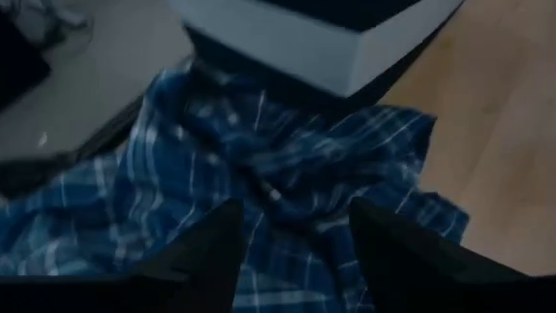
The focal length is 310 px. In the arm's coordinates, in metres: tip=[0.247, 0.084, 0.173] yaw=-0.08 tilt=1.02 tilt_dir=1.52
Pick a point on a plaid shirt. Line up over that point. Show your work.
Plaid shirt: pixel (277, 185)
Spot straight below the gripper: (297, 293)
Offset right in the picture ≈ -0.009 m
Offset up in the picture ≈ 0.053 m
Picture right, in the arm's axes = (cos(yaw), sin(yaw)) = (cos(-0.08), sin(-0.08)) = (0.997, -0.080)
Picture up, in the arm's axes = (-sin(yaw), cos(yaw)) = (0.080, 0.997)
Move = offset right × picture right + offset up × picture up = -0.009 × (0.997, -0.080) + 0.053 × (0.080, 0.997) = (-0.005, 0.054) m
New position = tip + move = (0.247, 0.084) + (-0.005, 0.054) = (0.242, 0.138) m
Distance to move = √((-0.005)² + 0.054²) = 0.054 m
Already lined up (within 0.02 m)? 0.054 ≥ 0.02, so no
